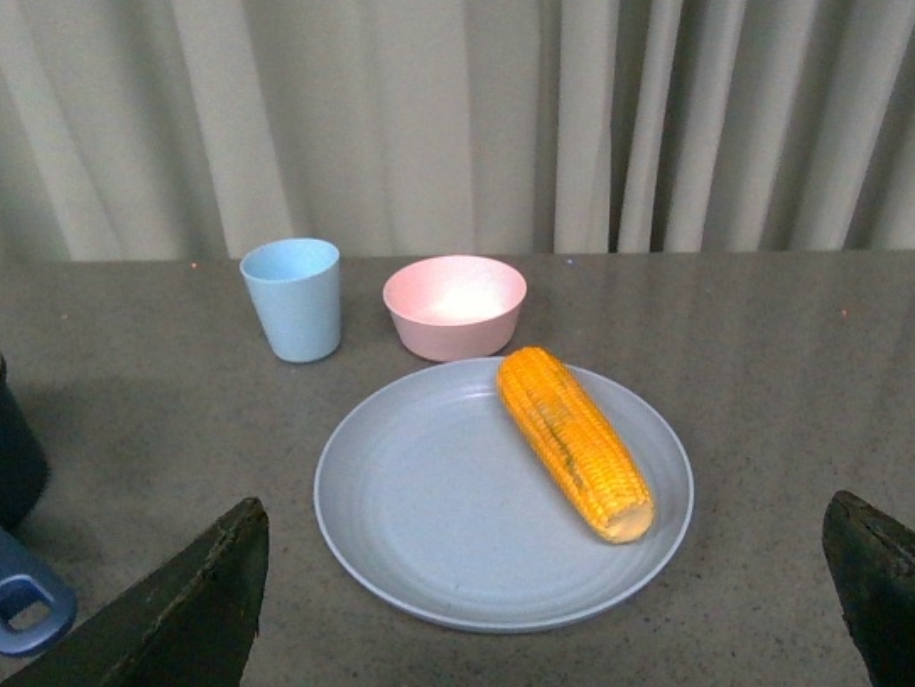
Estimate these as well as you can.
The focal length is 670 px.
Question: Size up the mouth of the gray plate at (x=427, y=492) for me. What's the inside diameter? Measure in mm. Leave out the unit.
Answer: 214

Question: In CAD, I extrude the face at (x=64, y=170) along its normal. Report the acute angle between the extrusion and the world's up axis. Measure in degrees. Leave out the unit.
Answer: 86

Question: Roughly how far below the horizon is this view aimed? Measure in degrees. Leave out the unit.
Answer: 32

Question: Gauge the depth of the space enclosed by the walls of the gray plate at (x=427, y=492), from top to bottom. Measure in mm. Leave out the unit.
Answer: 24

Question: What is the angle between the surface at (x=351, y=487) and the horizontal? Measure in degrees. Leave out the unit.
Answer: 39

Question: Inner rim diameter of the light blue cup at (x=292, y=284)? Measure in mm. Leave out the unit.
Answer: 69

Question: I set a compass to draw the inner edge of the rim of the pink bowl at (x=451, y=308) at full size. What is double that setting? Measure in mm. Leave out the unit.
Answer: 104

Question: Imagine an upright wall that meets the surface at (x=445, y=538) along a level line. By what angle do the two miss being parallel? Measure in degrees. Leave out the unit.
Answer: 88

